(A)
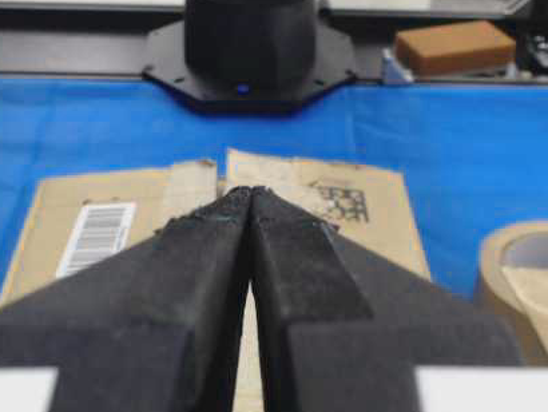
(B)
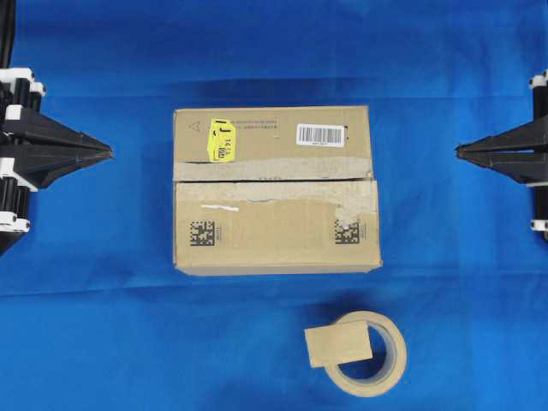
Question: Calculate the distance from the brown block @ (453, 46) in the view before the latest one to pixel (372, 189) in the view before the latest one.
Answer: 0.422 m.

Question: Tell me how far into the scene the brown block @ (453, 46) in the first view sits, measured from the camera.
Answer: 0.854 m.

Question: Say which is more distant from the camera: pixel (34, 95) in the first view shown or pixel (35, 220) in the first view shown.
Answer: Pixel (34, 95) in the first view shown.

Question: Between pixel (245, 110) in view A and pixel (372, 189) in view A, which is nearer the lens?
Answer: Pixel (372, 189) in view A.

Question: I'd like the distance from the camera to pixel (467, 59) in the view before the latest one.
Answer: 0.849 m.

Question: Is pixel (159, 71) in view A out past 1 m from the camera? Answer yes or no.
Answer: No.

